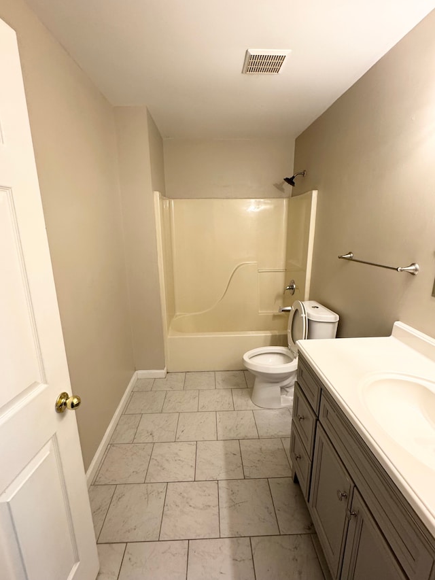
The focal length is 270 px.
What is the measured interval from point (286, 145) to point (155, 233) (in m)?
1.70

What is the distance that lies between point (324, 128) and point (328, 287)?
1226 mm

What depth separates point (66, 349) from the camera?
1.32 meters

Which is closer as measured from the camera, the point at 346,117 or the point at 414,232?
the point at 414,232

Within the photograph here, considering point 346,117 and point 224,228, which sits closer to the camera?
point 346,117

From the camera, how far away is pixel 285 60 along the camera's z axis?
4.70 ft

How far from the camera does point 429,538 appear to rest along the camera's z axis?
0.56m

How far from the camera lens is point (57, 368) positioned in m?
0.88

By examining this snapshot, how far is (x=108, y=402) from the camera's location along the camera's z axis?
1.88 metres

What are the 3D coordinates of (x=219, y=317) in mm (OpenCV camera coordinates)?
(20, 326, 3154)

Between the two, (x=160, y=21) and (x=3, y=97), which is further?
(x=160, y=21)

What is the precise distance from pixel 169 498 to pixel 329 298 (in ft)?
5.34

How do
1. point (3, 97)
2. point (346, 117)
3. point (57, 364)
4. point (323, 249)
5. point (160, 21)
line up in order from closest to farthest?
point (3, 97) → point (57, 364) → point (160, 21) → point (346, 117) → point (323, 249)

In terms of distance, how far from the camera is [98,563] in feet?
3.77

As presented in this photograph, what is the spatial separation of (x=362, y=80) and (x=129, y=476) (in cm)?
270

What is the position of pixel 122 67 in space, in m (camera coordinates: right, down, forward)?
(-0.53, -1.24, 1.50)

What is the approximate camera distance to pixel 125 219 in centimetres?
221

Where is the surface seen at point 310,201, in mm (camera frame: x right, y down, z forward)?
(769, -727, 2215)

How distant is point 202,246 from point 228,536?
7.89 ft

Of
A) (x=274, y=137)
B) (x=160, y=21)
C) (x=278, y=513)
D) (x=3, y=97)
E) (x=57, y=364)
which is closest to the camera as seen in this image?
(x=3, y=97)

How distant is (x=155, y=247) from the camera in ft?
7.46

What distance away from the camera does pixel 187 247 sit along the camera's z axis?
3.01m

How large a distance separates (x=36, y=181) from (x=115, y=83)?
130cm
